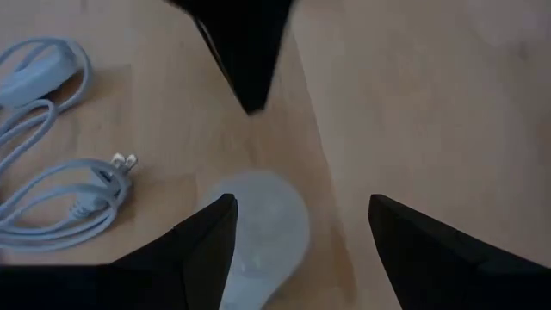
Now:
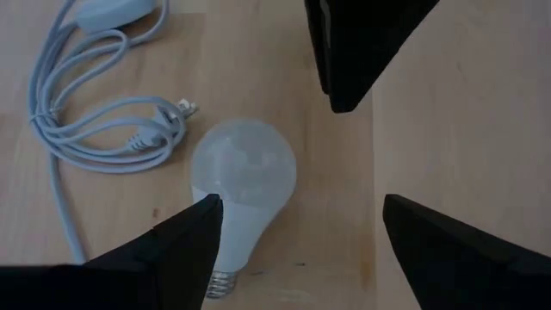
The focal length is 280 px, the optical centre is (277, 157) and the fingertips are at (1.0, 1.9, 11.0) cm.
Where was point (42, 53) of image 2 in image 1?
out of view
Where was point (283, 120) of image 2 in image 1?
[228, 152]
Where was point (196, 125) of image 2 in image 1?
[139, 177]
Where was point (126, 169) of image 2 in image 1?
[72, 241]
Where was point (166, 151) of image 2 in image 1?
[111, 214]
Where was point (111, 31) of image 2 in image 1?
[37, 101]
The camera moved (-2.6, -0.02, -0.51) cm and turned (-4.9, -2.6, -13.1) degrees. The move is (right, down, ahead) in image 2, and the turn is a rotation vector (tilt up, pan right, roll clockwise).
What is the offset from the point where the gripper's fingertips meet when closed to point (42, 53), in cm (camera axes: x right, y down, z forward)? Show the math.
Same point in image 1: out of view, so can't triangulate
Depth by eye ≈ 21.0 cm
Right of the camera ≈ -17.9 cm
Down from the camera ≈ -7.9 cm
Offset = (right, down, depth) − fingertips = (-17.9, -7.9, 21.0) − (1.0, 1.9, 11.0) = (-18.9, -9.8, 10.0) cm
Between the fingers? no
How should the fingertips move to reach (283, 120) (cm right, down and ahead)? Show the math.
Same point in image 1: (228, 152)
Lens distortion: small
Without the rotation = (228, 152) rotated by (4.9, 2.6, 13.1) degrees = (246, 119)
Disparity in x = 246 − 283 = -37 px
Pixels from centre = 246 − 277 = -31 px
Depth = (focal length × move right − pixels from centre × move ahead) / disparity = (280 × (-2.6) − (-31) × (-0.51)) / (-37) = (-728 − 15.81) / (-37) = -743.81 / (-37) = 20.1 cm
Right of the camera = (x − centre x) × depth / focal length = (283 − 277) × 20.1 / 280 = 0.4 cm
Down from the camera = (y − centre y) × depth / focal length = (120 − 157) × 20.1 / 280 = -2.7 cm
Offset = (right, down, depth) − fingertips = (0.4, -2.7, 20.1) − (1.0, 1.9, 11.0) = (-0.6, -4.6, 9.1) cm
Between the fingers? no
